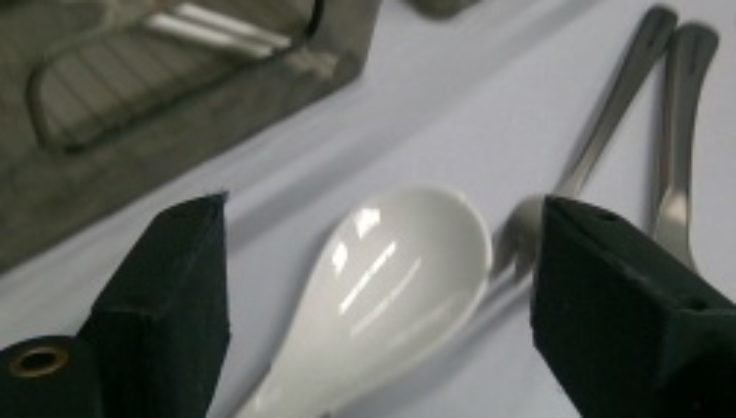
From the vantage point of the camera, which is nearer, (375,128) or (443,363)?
(443,363)

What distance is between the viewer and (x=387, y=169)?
0.209 metres

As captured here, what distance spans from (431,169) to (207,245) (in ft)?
0.431

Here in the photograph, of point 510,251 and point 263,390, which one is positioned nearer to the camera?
point 263,390

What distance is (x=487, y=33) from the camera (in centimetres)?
25.8

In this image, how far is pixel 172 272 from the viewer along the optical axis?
0.256 feet

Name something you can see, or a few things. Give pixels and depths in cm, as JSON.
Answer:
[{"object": "spoon", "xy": [395, 278], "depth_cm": 18.5}]

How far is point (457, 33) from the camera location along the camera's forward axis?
0.255m

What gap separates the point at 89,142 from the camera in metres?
0.152

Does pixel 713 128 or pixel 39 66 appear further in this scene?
pixel 713 128

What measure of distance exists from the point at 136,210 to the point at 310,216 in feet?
0.167

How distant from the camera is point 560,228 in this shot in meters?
0.094

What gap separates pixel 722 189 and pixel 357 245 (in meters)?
0.134

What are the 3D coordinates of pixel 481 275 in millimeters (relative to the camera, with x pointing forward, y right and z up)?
(190, 33, -19)

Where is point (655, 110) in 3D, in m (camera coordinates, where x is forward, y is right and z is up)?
(0.248, 0.108, 0.037)

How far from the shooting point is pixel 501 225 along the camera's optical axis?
203 mm

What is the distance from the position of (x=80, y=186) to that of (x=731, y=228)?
204 mm

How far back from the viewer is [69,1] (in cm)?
12.2
